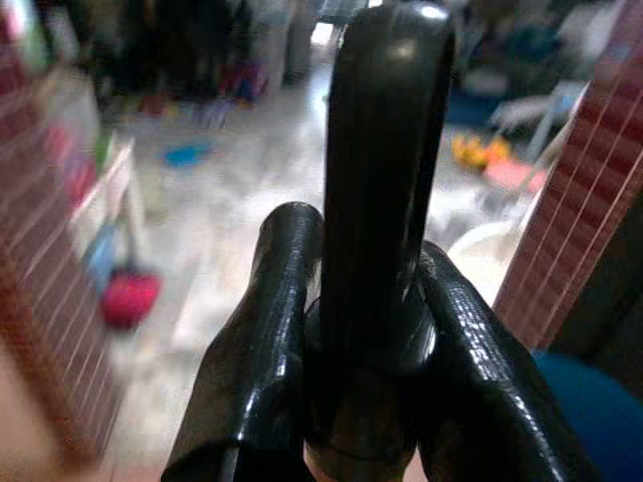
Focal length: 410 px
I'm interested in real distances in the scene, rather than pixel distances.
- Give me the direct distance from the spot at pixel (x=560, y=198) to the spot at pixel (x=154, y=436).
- The spot at pixel (x=154, y=436) lies at a distance from the spot at pixel (x=560, y=198) of about 94.9 cm.
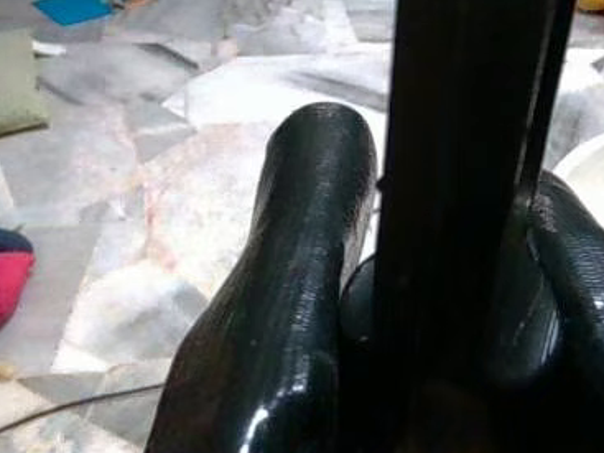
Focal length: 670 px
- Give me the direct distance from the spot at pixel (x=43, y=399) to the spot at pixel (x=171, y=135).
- The spot at pixel (x=171, y=135) lies at a distance from the spot at pixel (x=43, y=399) of about 61.5 cm.
